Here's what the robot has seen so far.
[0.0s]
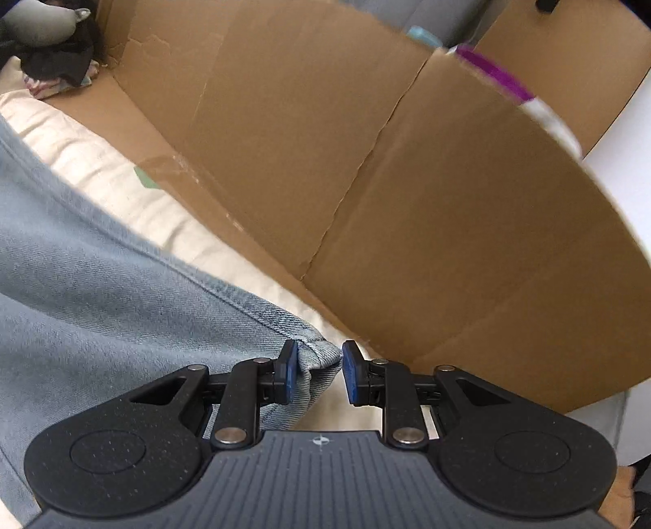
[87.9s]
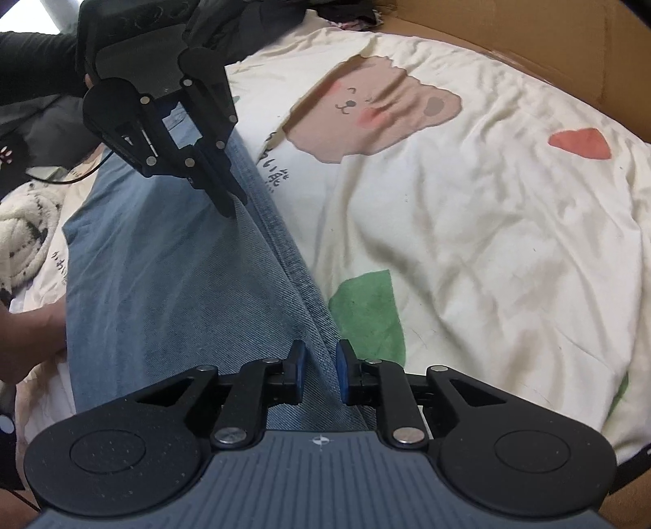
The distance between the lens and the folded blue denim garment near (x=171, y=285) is 23.3 cm.
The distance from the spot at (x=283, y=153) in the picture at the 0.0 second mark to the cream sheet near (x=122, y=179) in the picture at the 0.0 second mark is 14.4 cm.
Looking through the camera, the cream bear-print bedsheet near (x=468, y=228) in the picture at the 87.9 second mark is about 19.4 cm away.
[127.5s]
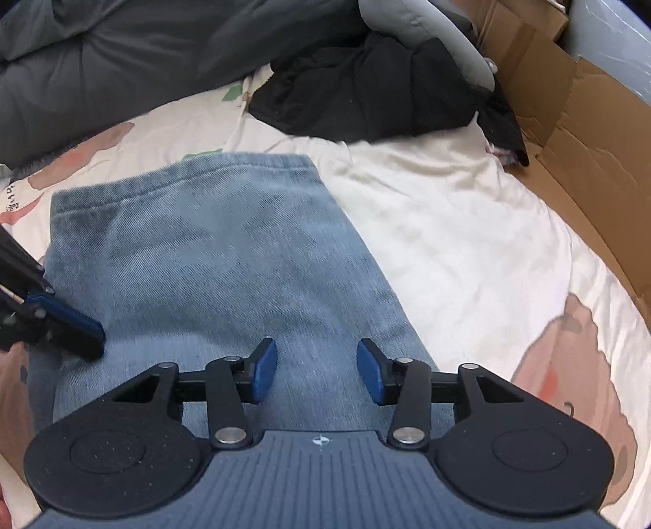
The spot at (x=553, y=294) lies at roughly 18.7 cm from the camera.
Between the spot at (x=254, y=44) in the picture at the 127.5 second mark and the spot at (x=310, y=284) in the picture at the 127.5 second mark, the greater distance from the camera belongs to the spot at (x=254, y=44) in the picture at the 127.5 second mark.
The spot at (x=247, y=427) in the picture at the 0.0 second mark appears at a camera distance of 6.0 cm.
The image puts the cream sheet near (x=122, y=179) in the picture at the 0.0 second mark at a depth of 21.2 cm.
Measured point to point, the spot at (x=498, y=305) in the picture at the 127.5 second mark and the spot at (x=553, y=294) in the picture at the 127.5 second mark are 6.6 cm apart.
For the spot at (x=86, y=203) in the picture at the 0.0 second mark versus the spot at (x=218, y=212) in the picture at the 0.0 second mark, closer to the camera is the spot at (x=86, y=203) in the picture at the 0.0 second mark.
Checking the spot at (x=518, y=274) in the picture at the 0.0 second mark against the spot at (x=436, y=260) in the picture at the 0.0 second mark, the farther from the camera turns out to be the spot at (x=436, y=260) in the picture at the 0.0 second mark.
